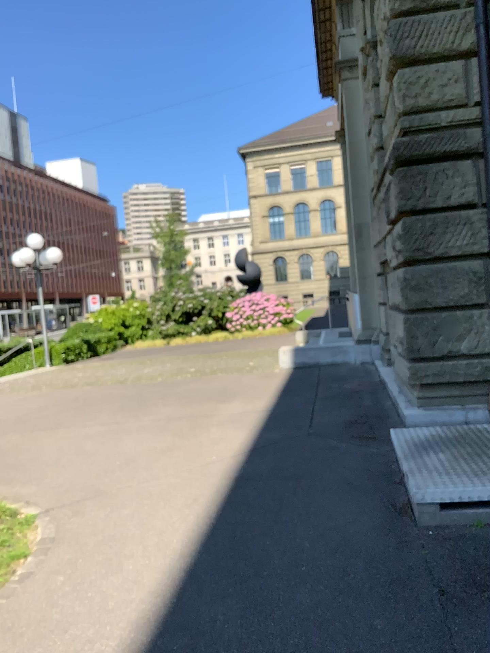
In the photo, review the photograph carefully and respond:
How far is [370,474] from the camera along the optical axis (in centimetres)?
432

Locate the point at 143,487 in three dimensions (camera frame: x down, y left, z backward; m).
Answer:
(1.38, 0.83, -4.52)

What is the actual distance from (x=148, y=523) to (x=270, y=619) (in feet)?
4.83

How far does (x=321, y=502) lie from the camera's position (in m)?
3.91

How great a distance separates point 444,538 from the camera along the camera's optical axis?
128 inches

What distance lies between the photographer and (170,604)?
2855 millimetres

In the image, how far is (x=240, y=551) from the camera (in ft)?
11.0

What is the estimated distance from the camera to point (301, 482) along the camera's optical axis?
14.2 ft

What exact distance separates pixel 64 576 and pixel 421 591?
2.01 m

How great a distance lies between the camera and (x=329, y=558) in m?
3.14

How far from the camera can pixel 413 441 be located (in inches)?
168

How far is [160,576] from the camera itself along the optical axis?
3.13m

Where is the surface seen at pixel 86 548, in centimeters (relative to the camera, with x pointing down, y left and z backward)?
(148, 102, -356)

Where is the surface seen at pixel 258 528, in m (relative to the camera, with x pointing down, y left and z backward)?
(1.37, -0.09, -3.62)
